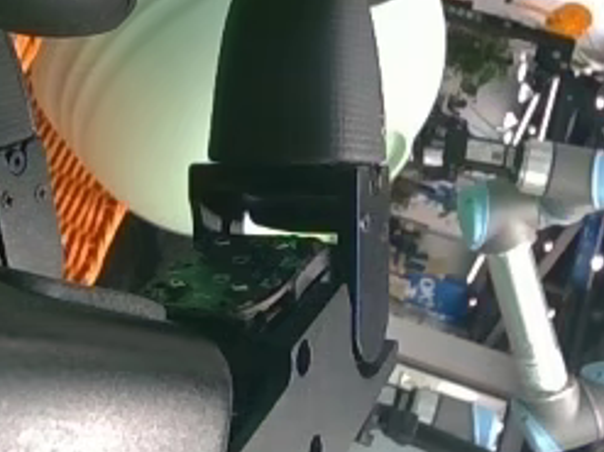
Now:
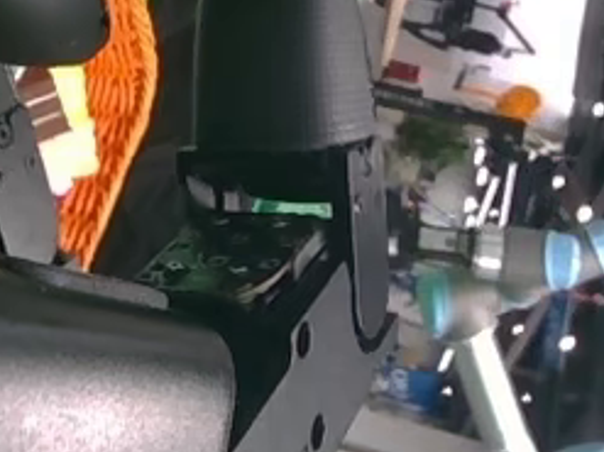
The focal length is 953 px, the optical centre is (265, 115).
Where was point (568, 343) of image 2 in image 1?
[598, 262]
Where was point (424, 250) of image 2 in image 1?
[470, 161]
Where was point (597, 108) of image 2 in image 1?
out of view
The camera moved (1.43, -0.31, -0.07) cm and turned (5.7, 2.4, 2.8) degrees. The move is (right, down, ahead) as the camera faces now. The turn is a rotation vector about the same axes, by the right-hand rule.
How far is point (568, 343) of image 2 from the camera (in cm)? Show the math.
In image 1: (598, 262)
Lens distortion: small
With the camera's turn undone = (598, 262) rotated by (-5.7, -2.4, -2.8) degrees = (569, 342)
Disparity in x = 569 - 568 = 1 px, too small to triangulate
Depth by eye ≈ 584.5 cm
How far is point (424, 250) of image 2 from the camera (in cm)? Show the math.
In image 1: (470, 161)
Lens distortion: small
With the camera's turn undone = (470, 161) rotated by (-5.7, -2.4, -2.8) degrees = (435, 247)
Disparity in x = 435 - 424 = 11 px
Pixels from centre = 435 - 265 = 170 px
Depth = (focal length × move right - pixels from centre × move ahead) / disparity = (953 × 1.43 - 170 × (-0.07)) / 11 = (1362.79 - (-11.9)) / 11 = 1374.69 / 11 = 125.0 cm
